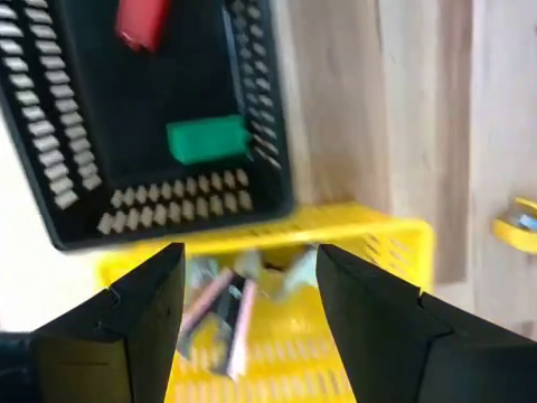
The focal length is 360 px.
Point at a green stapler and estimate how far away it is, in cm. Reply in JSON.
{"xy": [208, 141], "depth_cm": 17.8}
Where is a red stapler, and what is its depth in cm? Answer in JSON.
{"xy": [140, 22], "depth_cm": 16.3}
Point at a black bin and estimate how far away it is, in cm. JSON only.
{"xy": [62, 191], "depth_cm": 16.8}
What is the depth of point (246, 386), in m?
0.216
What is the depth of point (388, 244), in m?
0.184
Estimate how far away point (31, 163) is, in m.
0.152
